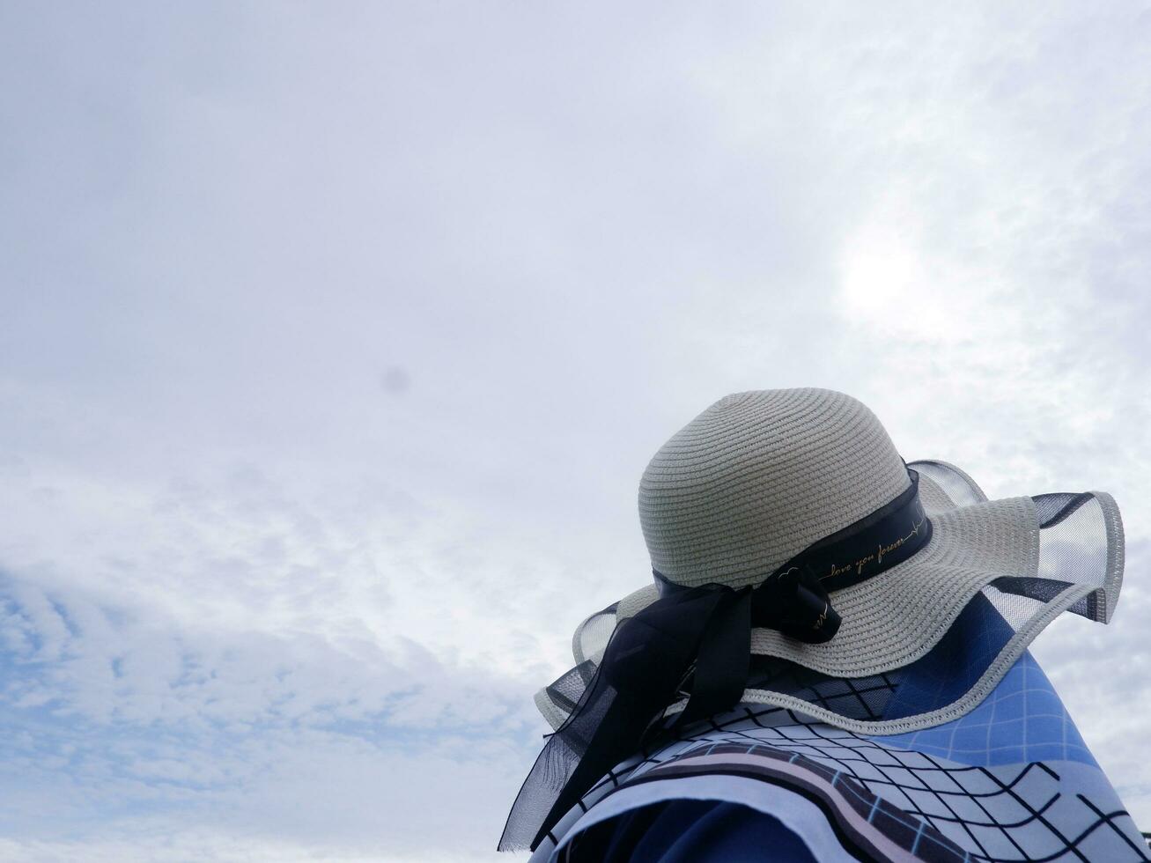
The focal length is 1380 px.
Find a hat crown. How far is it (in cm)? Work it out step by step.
Pixel: (763, 483)
Endpoints: (644, 533), (885, 431)
Span in pixels = √((885 − 644)² + (533 − 431)²) = 262 px
Actual span ≈ 17.8 cm
Depth = focal length × actual span ÷ span in pixels = 1380 × 17.8 ÷ 262 = 93.8 cm
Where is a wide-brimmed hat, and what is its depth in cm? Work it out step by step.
Pixel: (815, 587)
Endpoints: (539, 693), (1114, 504)
Span in pixels = √((1114 − 539)² + (693 − 504)²) = 605 px
Actual span ≈ 40.3 cm
Depth = focal length × actual span ÷ span in pixels = 1380 × 40.3 ÷ 605 = 91.9 cm
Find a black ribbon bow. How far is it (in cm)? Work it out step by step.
Pixel: (700, 656)
Endpoints: (499, 843), (918, 494)
Span in pixels = √((918 − 499)² + (843 − 494)²) = 545 px
Actual span ≈ 34.9 cm
Depth = focal length × actual span ÷ span in pixels = 1380 × 34.9 ÷ 545 = 88.4 cm
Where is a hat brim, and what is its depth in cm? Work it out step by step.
Pixel: (922, 604)
Endpoints: (549, 719), (1120, 544)
Span in pixels = √((1120 − 549)² + (719 − 544)²) = 597 px
Actual span ≈ 39.7 cm
Depth = focal length × actual span ÷ span in pixels = 1380 × 39.7 ÷ 597 = 91.8 cm
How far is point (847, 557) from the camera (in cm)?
91.3
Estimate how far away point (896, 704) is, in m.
0.849
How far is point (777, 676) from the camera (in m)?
0.885
